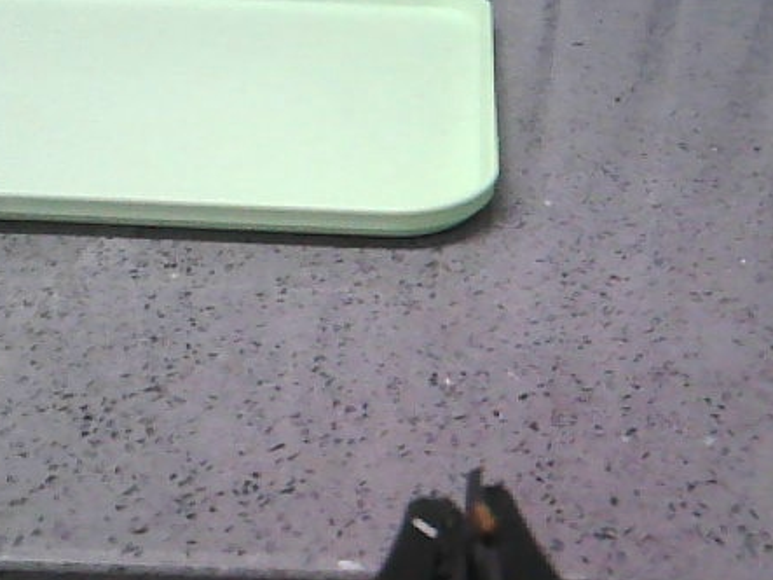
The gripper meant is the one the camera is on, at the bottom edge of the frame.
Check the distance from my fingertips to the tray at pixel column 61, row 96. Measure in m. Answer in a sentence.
The gap between the jaw tips and the tray at pixel column 61, row 96 is about 0.314 metres.
